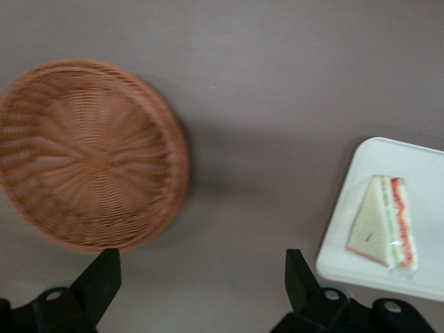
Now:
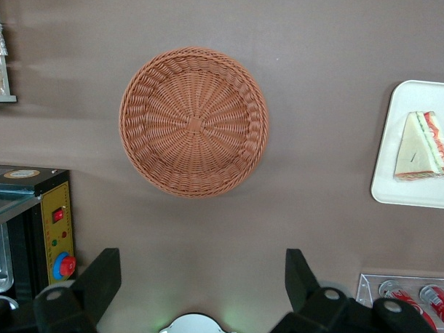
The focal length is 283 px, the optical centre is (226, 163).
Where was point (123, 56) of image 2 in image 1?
[6, 55]
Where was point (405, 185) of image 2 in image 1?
[357, 260]
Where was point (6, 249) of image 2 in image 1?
out of view
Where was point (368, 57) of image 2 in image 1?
[331, 101]
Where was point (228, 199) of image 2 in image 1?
[141, 251]
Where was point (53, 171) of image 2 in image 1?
out of view
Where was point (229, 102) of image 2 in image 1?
[144, 136]
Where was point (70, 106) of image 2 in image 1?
out of view
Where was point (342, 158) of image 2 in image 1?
[286, 219]
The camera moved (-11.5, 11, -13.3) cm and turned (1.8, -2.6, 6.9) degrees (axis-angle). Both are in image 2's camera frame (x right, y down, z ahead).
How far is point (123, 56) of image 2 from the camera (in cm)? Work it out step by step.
Match in image 1: (6, 55)
Lens distortion: small
With the camera's turn undone = (6, 55) rotated by (-1.8, 2.6, -6.9) degrees = (18, 94)
Parallax in x = 18 − 123 = -105 px
Pixels from centre = 18 − 226 = -208 px
Depth = (focal length × move right − pixels from centre × move ahead) ÷ parallax = (283 × (-11.5) − (-208) × (-13.3)) ÷ (-105) = (-3254.5 − 2766.4) ÷ (-105) = -6020.9 ÷ (-105) = 57.3 cm
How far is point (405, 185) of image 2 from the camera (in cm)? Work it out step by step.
Match in image 1: (357, 260)
Lens distortion: small
With the camera's turn undone = (357, 260) rotated by (-1.8, 2.6, -6.9) degrees = (386, 255)
Parallax in y = 255 − 185 = 70 px
Pixels from centre = 255 − 163 = 92 px
Depth = (focal length × move down − pixels from centre × move ahead) ÷ parallax = (283 × 11 − 92 × (-13.3)) ÷ 70 = (3113 − (-1223.6)) ÷ 70 = 4336.6 ÷ 70 = 62.0 cm
